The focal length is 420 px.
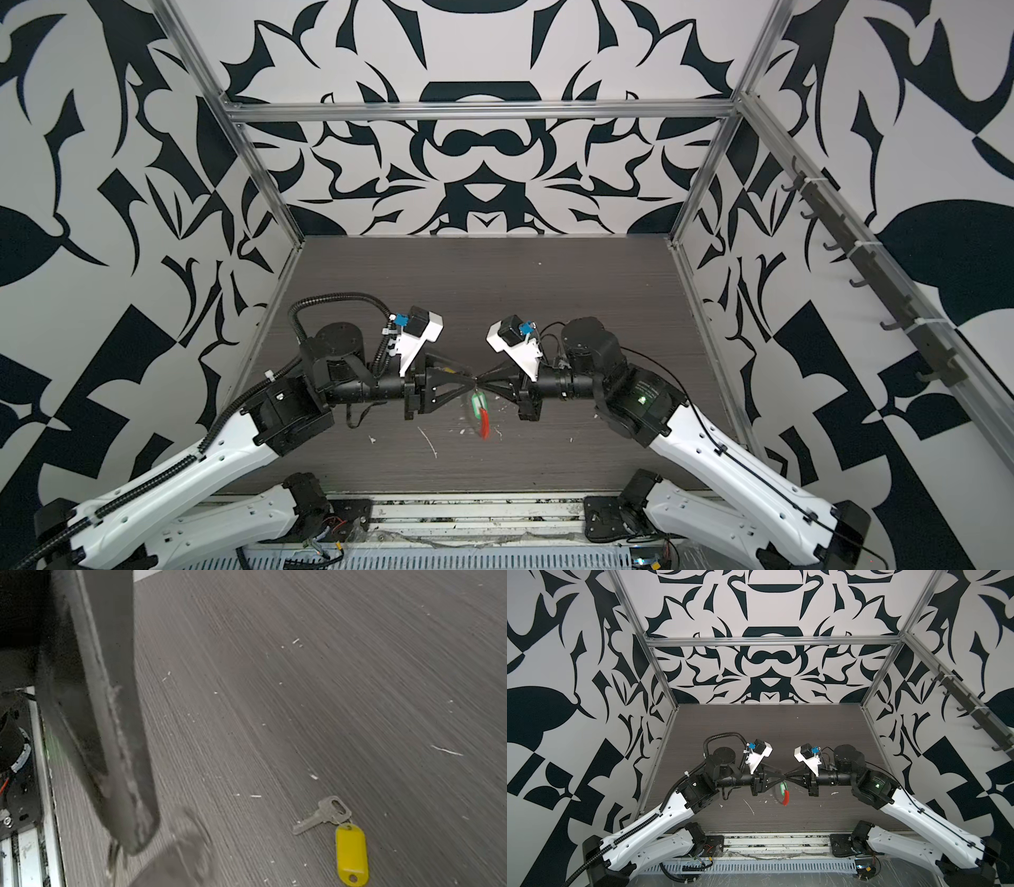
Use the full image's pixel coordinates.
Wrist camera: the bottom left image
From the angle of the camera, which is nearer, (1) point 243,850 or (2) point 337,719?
(1) point 243,850

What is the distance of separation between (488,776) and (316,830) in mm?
152

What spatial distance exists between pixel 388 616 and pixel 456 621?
6.5 cm

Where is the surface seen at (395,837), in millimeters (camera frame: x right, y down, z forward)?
(106, 83, 426)

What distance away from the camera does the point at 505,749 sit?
1.562 feet

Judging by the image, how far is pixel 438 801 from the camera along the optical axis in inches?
17.59

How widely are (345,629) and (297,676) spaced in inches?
3.64

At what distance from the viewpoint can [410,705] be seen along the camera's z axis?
1.652ft

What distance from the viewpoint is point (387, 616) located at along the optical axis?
1.908 feet

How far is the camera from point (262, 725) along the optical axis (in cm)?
49.1

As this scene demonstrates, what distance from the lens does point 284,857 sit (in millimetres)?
413

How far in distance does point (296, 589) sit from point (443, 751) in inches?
10.54

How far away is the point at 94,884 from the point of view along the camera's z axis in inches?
15.44

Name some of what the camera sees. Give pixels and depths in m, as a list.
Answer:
- yellow-tagged key (351, 854): 0.412 m

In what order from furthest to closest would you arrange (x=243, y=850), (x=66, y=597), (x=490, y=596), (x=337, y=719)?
1. (x=490, y=596)
2. (x=337, y=719)
3. (x=243, y=850)
4. (x=66, y=597)

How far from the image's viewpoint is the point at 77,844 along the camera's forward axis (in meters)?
0.412

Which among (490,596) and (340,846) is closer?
(340,846)

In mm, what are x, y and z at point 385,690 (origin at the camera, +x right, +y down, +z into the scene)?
(127, -41, 517)
